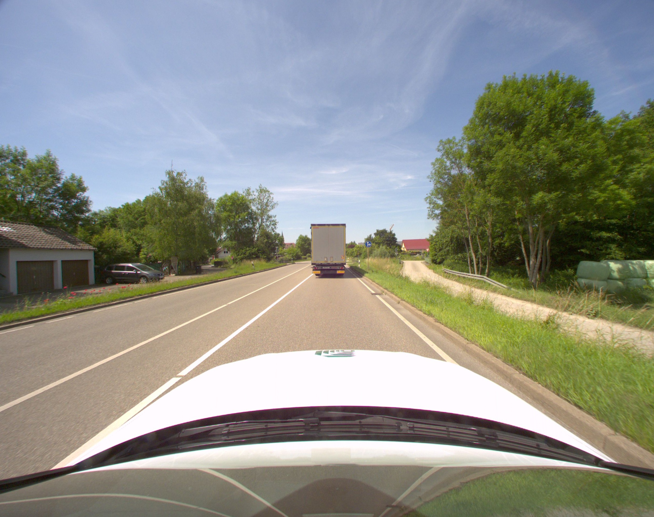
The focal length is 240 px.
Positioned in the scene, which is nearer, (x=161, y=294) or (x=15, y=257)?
(x=161, y=294)

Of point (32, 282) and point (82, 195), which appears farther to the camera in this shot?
point (82, 195)

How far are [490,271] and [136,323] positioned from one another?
1104 inches

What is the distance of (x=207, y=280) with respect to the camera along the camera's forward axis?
15558 mm

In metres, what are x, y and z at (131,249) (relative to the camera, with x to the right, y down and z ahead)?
(-20.05, -0.76, 24.53)

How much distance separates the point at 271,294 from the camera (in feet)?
34.1

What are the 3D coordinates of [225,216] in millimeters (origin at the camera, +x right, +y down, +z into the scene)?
(-18630, -6983, 42946)

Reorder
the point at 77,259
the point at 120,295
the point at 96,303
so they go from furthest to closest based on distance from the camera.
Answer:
the point at 77,259, the point at 120,295, the point at 96,303

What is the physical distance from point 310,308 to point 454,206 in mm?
20862

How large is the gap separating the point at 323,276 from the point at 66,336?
1508 centimetres

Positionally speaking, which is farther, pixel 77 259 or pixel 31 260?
pixel 77 259

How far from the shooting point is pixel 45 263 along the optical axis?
1746 centimetres

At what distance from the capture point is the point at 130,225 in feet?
178

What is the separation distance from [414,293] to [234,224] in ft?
139

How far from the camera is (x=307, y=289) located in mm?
11669

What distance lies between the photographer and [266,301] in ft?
28.5

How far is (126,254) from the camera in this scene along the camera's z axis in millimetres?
23927

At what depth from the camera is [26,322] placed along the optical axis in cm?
600

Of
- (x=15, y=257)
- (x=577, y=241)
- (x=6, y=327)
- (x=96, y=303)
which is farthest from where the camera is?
(x=577, y=241)

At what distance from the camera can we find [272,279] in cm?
1760

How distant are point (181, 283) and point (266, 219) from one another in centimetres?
4566

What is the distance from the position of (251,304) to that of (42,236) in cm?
2181

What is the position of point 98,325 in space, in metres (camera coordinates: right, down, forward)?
(-5.55, 1.61, 5.81)
